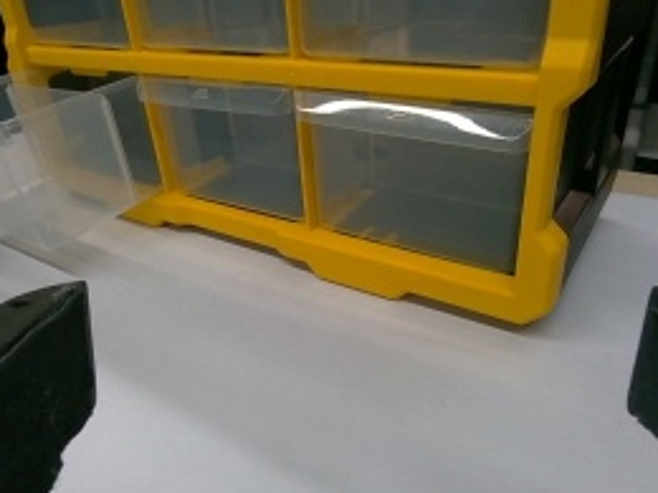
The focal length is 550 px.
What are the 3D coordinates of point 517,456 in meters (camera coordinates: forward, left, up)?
(0.205, -0.070, -0.078)

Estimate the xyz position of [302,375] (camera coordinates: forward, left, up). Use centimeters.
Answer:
(25.0, 1.2, -5.9)

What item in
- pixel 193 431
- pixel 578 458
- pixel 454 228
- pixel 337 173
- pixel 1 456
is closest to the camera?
pixel 1 456

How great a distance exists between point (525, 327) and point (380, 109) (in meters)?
0.125

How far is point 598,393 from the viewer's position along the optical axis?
0.229 meters

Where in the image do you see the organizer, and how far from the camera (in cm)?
[340, 79], 26.0 cm

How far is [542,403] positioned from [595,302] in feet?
0.270

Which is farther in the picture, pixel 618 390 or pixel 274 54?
pixel 274 54

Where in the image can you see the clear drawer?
(21, 145)

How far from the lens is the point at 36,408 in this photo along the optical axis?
72 mm

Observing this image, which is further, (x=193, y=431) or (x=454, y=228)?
(x=454, y=228)

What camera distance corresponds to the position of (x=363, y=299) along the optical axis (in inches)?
11.80

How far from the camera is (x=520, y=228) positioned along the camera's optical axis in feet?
0.827

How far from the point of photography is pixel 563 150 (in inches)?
9.13

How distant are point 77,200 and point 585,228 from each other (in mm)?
291

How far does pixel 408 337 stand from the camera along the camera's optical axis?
26.9 cm

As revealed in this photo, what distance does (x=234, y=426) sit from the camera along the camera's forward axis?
0.226 m

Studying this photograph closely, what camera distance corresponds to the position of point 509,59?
0.727ft

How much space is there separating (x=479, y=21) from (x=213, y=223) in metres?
0.205
